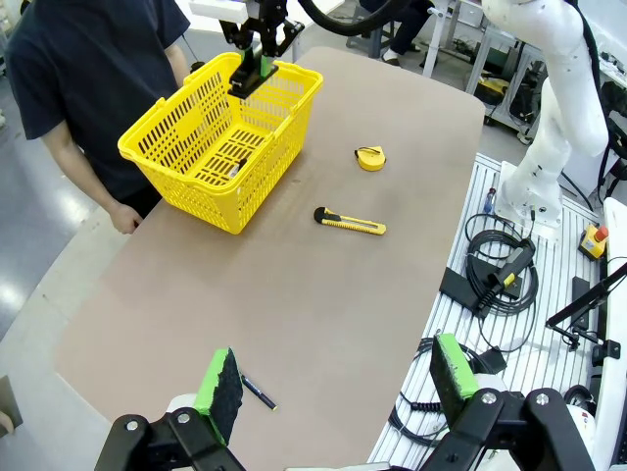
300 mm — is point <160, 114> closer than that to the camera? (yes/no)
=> no
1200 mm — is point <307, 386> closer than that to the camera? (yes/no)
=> yes
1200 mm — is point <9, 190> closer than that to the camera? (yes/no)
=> no
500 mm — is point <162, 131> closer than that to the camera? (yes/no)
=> no
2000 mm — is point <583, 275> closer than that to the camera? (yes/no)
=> yes
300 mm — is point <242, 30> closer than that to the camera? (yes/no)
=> no
